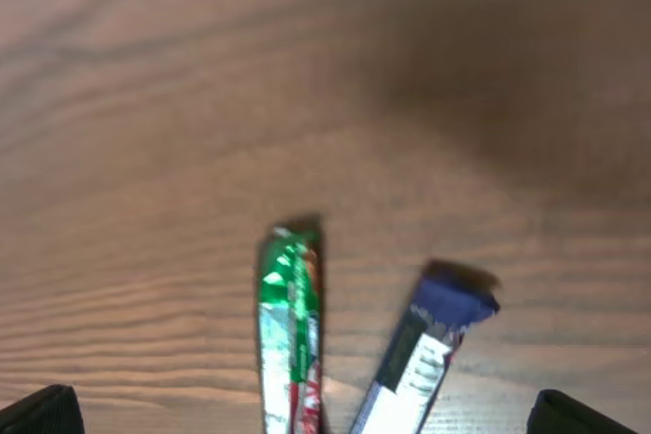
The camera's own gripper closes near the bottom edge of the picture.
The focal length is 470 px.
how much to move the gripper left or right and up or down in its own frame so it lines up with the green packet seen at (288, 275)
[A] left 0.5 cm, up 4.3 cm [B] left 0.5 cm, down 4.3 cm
B
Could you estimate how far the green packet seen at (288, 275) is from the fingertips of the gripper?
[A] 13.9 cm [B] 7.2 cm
A
